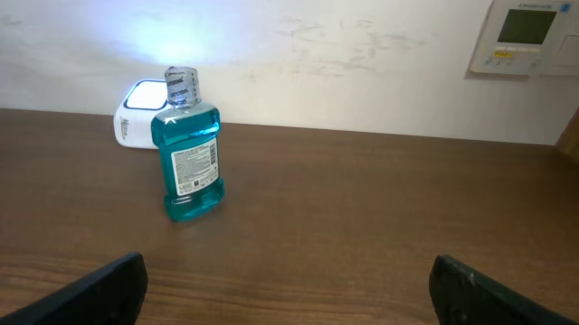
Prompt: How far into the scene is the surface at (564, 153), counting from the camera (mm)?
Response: roughly 612 millimetres

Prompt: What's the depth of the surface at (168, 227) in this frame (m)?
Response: roughly 0.346 metres

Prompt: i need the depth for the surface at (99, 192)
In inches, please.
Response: roughly 15.6 inches

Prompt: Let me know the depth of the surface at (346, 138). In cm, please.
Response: roughly 59.9 centimetres

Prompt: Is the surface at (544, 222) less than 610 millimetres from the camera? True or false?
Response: true

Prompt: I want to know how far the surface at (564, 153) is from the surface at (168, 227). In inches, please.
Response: roughly 30.6 inches

